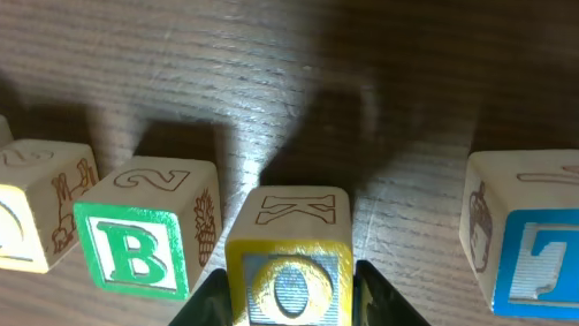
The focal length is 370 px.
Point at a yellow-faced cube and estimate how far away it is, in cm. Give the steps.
Pixel: (290, 239)
Edges: (227, 263), (351, 263)
Apparent size = 351 - 227 = 124 px
Physical size ~ 3.0 cm
Distance = focal length * physical size / apparent size = 370 * 3.0 / 124 = 9.0 cm
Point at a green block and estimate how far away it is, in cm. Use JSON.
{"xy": [129, 234], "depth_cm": 9.8}
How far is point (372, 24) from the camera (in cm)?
9.6
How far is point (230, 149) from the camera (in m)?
0.117
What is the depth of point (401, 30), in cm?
9.6
